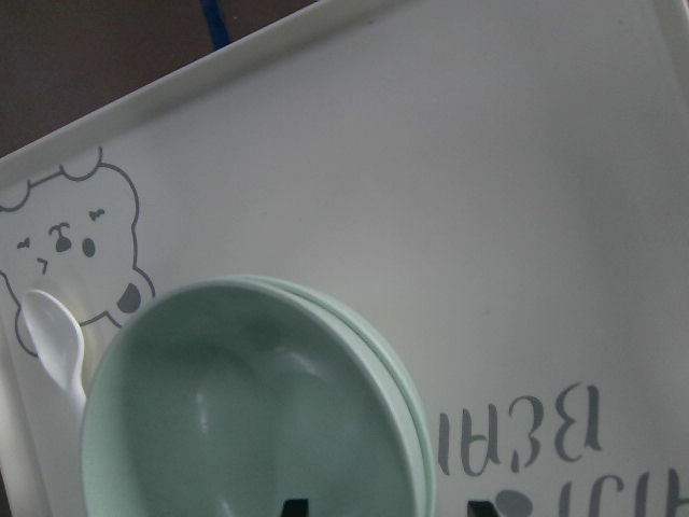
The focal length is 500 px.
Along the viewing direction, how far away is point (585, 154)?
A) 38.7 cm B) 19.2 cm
B
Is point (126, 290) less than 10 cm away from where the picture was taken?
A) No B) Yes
A
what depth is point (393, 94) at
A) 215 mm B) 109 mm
A
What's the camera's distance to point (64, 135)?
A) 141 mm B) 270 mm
B
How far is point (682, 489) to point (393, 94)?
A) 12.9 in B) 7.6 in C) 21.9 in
B
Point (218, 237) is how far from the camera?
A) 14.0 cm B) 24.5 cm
B
